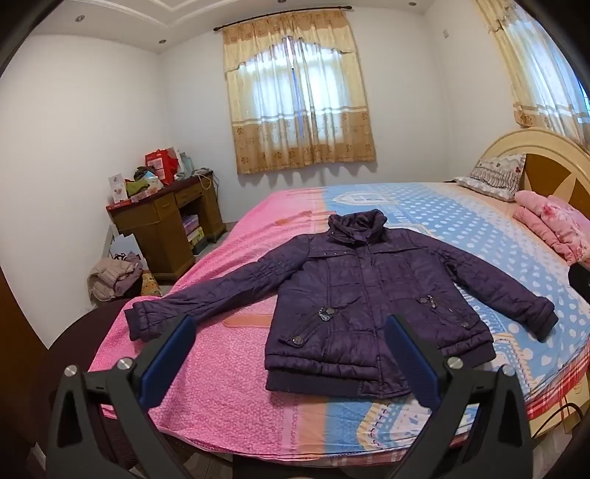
Question: The surface at (153,257) to the surface at (138,303), how far?
Answer: It comes to 1.41m.

Question: Find which of the surface at (332,124) and the surface at (455,303) lies farther from the camera.
Answer: I'd go with the surface at (332,124).

Question: Determine whether the surface at (421,172) is positioned at a distance of less than 5m from the camera.
Answer: Yes.

